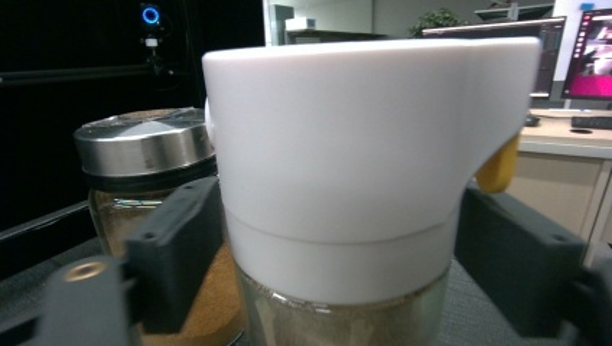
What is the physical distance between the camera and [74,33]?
100.2cm

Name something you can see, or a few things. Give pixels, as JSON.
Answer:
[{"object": "shaker", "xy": [347, 216]}]

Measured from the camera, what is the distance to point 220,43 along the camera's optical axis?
1222 mm

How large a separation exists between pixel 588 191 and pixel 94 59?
1.864 m

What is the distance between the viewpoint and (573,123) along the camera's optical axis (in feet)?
4.060

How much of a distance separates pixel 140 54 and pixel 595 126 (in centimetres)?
176.7

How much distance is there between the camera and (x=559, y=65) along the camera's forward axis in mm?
1405

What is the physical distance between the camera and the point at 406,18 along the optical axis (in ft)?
11.857

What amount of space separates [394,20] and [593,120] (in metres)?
2.928

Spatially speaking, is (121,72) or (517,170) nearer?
(121,72)

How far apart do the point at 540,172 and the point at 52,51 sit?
1804 mm

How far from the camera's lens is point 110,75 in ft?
3.560

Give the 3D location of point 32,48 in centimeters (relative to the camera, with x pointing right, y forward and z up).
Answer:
(-81.0, 92.5, 37.4)

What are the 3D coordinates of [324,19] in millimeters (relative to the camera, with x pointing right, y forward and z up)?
(209, 3465, 1717)

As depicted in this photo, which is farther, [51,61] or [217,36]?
[217,36]

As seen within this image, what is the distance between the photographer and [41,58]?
945 mm

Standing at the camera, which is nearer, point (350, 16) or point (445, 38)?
point (445, 38)

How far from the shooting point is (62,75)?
0.969 metres
